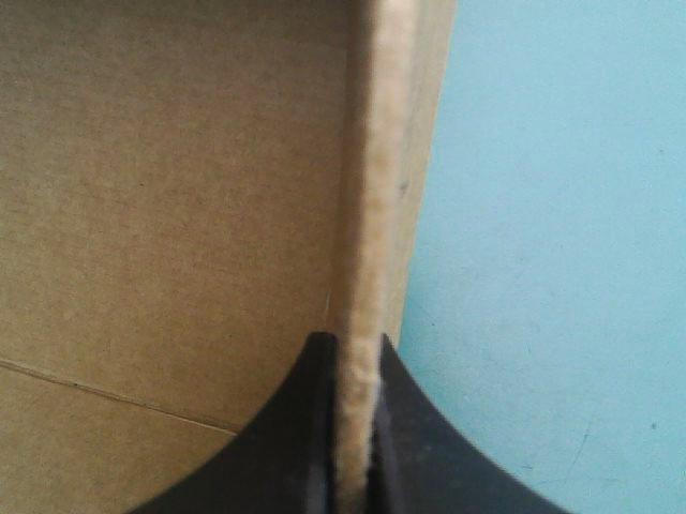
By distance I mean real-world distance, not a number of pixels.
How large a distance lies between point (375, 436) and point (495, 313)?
261 mm

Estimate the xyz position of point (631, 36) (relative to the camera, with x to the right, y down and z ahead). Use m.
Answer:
(0.198, -0.134, 0.365)

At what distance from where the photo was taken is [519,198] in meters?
0.344

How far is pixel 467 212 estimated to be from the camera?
0.345 m

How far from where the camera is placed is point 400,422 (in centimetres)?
8.2

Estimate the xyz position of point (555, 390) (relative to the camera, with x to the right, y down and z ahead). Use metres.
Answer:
(0.123, 0.091, 0.308)

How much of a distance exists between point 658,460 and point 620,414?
0.096 feet

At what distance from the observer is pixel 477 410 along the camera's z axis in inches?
12.20

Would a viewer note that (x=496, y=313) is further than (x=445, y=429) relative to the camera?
Yes

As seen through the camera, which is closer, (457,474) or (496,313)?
(457,474)

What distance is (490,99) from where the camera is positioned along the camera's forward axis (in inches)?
14.41

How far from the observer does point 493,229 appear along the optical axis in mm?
340

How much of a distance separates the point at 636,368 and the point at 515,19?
0.246m

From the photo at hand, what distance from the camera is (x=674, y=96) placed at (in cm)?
35.0

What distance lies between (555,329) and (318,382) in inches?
10.27

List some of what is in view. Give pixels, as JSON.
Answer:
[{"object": "box floor", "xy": [161, 194]}]

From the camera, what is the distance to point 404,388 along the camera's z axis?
94 millimetres
